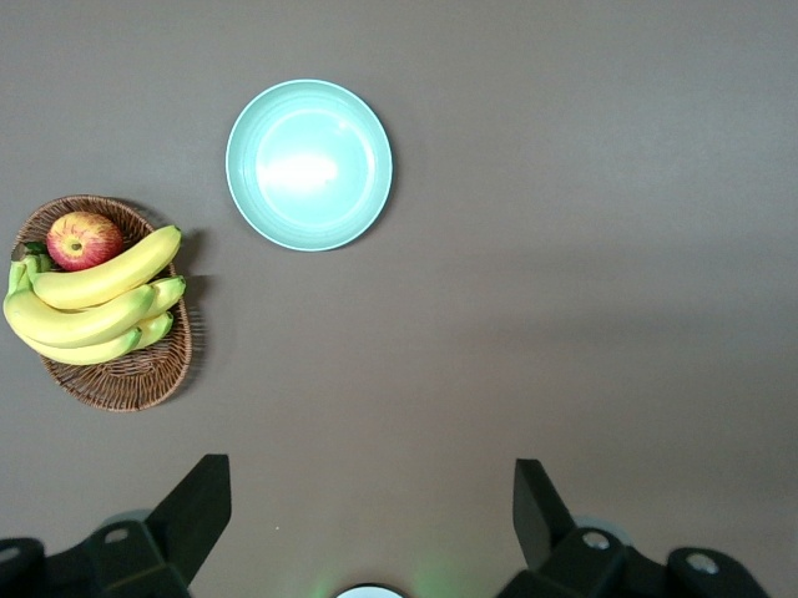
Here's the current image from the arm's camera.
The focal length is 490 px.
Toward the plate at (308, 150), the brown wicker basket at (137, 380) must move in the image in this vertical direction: up.
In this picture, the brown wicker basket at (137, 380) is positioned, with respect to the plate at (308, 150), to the left.
